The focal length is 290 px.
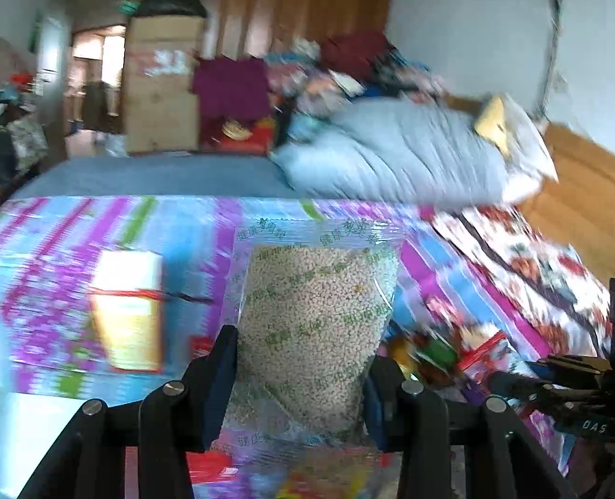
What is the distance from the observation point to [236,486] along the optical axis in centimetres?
20.9

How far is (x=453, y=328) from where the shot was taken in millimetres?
433

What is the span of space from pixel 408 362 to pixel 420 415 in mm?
333

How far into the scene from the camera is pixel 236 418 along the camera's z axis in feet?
0.320

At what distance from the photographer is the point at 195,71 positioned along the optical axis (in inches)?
53.57

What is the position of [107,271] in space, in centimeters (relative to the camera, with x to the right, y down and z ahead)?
(-21.5, 2.1, 25.7)

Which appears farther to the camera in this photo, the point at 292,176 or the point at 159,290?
the point at 292,176

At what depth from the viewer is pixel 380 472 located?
0.242 metres

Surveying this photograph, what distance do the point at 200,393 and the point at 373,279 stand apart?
0.071 m

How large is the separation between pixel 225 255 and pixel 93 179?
67.8cm

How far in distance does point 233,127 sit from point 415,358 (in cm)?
156.5

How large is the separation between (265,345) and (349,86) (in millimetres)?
1775

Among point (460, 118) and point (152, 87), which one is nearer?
point (460, 118)

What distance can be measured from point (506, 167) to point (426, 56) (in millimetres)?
1101

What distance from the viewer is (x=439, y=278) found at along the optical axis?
0.643 m

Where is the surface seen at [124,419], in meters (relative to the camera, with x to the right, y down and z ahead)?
(-0.052, 0.048, 0.059)

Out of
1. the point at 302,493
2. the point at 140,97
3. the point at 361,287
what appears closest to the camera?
the point at 361,287

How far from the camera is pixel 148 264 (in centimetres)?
28.9

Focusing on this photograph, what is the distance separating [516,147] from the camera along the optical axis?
87.6 centimetres

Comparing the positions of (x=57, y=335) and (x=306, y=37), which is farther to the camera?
(x=306, y=37)

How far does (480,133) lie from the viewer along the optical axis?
900mm

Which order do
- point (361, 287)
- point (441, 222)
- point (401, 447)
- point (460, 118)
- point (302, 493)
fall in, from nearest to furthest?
1. point (401, 447)
2. point (361, 287)
3. point (302, 493)
4. point (441, 222)
5. point (460, 118)

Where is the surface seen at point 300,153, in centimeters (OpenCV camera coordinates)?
(-2.3, -32.5, 93.8)
